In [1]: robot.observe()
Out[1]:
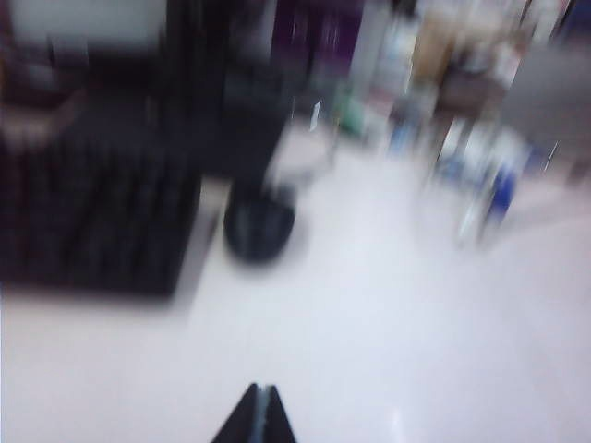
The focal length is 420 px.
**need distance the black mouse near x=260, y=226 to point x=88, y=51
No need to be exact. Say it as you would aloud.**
Thirty-six centimetres.

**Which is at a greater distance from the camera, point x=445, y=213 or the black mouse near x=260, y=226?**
Point x=445, y=213.

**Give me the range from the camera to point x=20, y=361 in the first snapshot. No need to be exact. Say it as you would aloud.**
Twenty-five centimetres.

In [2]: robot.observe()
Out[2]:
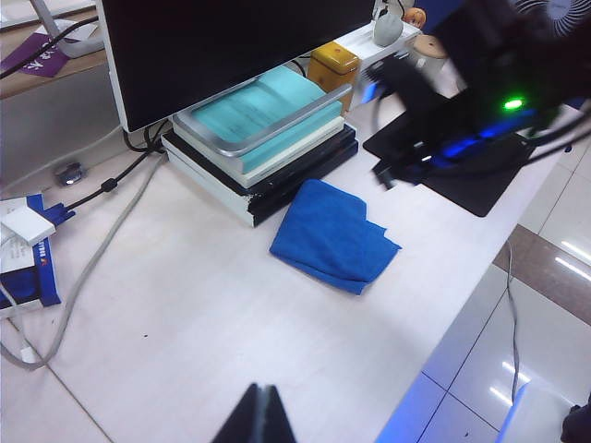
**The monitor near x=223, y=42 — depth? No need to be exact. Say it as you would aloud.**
Fifty-four centimetres.

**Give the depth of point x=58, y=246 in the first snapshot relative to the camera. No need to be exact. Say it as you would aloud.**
Twenty-eight centimetres.

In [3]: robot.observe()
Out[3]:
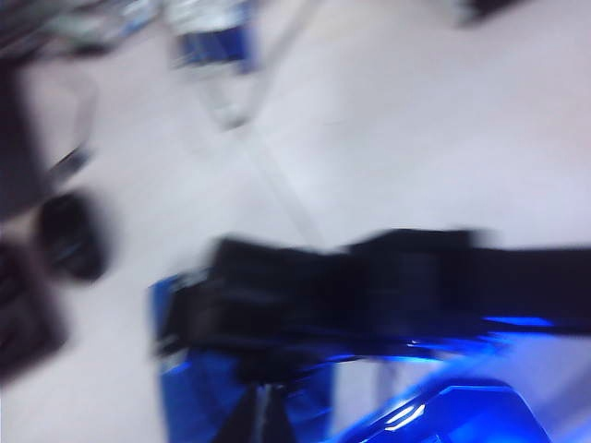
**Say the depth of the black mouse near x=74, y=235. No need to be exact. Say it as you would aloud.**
Forty-four centimetres.

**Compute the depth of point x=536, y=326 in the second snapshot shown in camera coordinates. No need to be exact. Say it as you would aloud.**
One hundred fifty-five centimetres.

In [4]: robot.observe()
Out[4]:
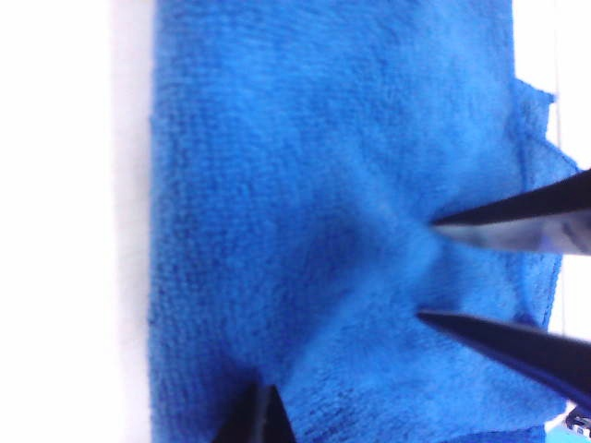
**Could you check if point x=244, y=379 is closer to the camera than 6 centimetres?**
No.

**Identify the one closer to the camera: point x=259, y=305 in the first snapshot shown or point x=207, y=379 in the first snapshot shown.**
Point x=207, y=379 in the first snapshot shown.

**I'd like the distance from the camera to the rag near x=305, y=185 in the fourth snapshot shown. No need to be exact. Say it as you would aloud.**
Eleven centimetres.

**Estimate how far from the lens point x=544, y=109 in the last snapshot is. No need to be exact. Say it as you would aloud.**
Eighteen centimetres.

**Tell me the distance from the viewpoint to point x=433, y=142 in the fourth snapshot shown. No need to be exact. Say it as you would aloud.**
Thirteen centimetres.

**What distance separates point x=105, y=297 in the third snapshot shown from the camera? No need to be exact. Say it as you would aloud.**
Forty-five centimetres.

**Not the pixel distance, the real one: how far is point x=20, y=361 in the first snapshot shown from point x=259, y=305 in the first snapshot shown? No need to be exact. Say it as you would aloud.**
Fifteen centimetres.

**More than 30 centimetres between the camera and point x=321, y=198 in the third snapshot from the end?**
Yes.

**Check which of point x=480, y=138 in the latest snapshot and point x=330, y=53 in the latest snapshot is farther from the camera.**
Point x=480, y=138 in the latest snapshot.

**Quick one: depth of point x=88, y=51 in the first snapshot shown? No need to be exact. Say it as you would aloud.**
Fifty-two centimetres.

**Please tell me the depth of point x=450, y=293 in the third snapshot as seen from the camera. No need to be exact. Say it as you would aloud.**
Nineteen centimetres.

